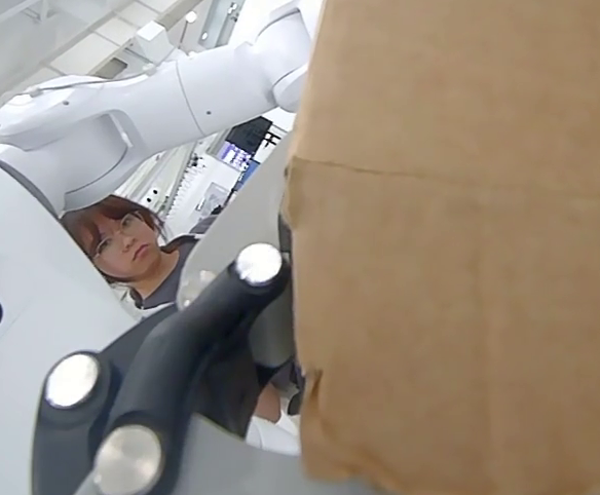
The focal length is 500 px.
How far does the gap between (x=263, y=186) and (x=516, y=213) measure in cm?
5.7

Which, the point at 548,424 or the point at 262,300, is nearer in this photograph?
the point at 548,424

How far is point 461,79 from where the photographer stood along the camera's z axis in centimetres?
7.8

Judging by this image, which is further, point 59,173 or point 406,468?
point 59,173

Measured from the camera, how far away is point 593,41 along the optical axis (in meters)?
0.08

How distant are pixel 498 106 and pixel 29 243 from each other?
1.316 feet

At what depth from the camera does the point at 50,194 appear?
1.598ft

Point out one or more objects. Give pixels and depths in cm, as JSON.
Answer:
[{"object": "carton", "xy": [564, 264], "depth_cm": 5.8}]

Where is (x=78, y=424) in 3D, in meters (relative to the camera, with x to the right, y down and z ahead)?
(-0.031, 0.024, 0.076)

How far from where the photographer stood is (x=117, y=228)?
105.3 centimetres

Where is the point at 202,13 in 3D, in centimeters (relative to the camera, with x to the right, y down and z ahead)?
(-139.4, -316.5, 621.1)

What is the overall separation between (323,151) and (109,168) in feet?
1.64

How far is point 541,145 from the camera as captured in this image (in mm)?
69

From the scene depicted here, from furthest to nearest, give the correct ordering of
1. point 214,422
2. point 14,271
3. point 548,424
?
point 14,271, point 214,422, point 548,424

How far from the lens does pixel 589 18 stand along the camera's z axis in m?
0.09

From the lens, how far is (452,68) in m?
0.08

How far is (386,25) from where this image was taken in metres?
0.09

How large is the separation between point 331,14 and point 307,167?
0.04 m
